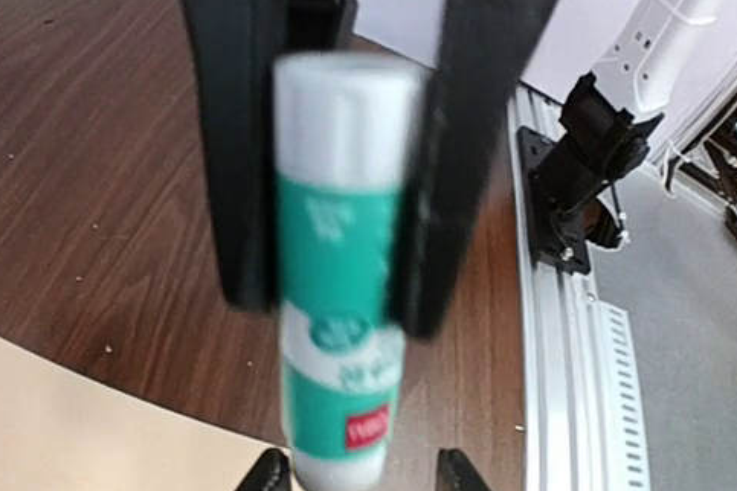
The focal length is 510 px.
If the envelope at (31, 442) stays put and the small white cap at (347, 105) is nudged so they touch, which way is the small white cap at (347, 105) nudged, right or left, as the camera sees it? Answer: left
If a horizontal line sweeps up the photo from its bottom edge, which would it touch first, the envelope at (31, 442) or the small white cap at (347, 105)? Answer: the envelope
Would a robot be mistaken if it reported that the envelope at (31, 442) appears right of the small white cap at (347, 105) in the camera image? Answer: yes
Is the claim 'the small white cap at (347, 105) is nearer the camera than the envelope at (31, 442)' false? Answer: no
